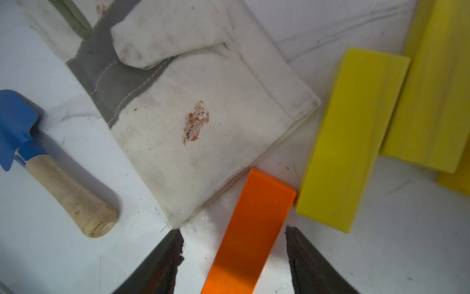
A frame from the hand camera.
Q: how far sideways is the orange building block at 251,229 from the tool tip
Measure in cm. No need to be exact. Answer in a sentence.
A: Laterally, the orange building block at 251,229 lies away from the gripper tips by 1 cm right.
Q: Is the wooden handle at 69,196 less than 33 cm from the gripper's fingertips?
A: yes
